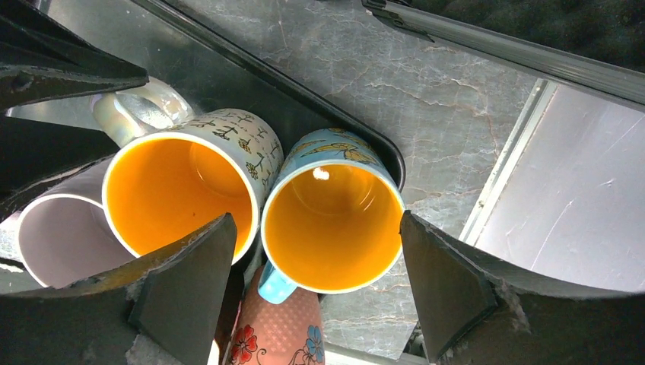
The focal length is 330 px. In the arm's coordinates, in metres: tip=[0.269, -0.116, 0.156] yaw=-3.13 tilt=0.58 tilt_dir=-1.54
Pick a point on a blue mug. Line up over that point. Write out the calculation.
Blue mug: at (335, 207)
Going straight down, the gripper lands at: (321, 151)
Error right in the image ~ 0.013 m
Error up in the image ~ -0.050 m
Image right, in the arm's axes = (cos(yaw), sin(yaw)) = (cos(-3.13), sin(-3.13)) = (-1.000, -0.012)
Image up, in the arm's axes = (-sin(yaw), cos(yaw)) = (0.012, -1.000)
Move = error right * image right + error up * image up = 0.013 * (-1.000, -0.012) + (-0.050) * (0.012, -1.000) = (-0.014, 0.050) m
New position = tip + move = (0.269, -0.116) + (-0.014, 0.050) = (0.255, -0.066) m
Distance to move = sqrt((-0.014)**2 + 0.050**2) = 0.052 m
Lined up already (within 0.02 m)? 0.052 >= 0.02, so no
